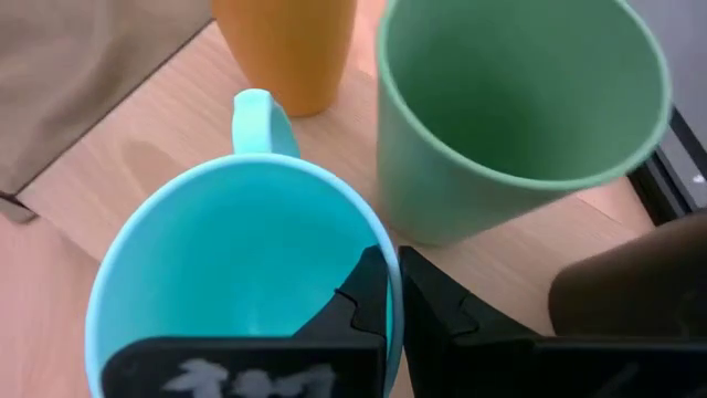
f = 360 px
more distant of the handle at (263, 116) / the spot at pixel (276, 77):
The spot at pixel (276, 77)
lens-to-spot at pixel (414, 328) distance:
8.0 cm
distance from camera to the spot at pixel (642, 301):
13.1 cm
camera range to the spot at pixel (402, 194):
13.6 cm
